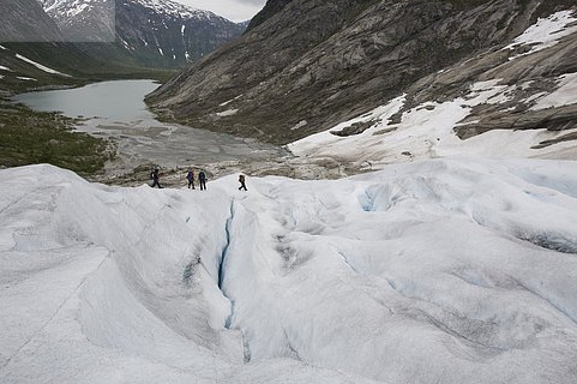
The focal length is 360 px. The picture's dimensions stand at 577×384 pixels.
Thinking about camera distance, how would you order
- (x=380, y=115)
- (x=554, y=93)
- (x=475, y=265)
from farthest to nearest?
(x=380, y=115), (x=554, y=93), (x=475, y=265)

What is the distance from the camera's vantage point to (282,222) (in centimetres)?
1900

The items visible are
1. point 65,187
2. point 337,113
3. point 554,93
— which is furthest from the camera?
point 337,113

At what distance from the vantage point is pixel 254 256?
14576 millimetres

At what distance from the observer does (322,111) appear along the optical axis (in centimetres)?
6996

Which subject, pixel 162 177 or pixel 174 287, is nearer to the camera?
pixel 174 287

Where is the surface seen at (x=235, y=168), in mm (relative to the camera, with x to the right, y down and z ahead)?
(-6416, -2851, 44300)

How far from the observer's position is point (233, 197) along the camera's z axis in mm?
23556

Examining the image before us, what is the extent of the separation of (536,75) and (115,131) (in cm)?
6758

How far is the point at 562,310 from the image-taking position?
893 cm

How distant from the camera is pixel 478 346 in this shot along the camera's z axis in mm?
8181

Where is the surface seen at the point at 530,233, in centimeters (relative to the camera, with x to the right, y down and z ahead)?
(872, 149, 1290)

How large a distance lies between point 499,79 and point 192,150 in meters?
44.6

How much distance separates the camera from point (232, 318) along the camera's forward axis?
497 inches

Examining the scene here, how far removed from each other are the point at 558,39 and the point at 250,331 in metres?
61.6

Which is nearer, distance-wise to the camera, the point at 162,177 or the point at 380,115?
the point at 162,177

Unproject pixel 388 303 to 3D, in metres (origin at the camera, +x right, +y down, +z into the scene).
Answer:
(2.74, 3.05, 9.91)

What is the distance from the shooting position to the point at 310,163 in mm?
43133

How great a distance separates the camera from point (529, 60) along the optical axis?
151 feet

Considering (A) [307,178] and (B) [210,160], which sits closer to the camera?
(A) [307,178]

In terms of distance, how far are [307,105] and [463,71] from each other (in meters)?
29.7

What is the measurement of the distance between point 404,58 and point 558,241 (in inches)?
2739

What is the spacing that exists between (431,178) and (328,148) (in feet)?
109
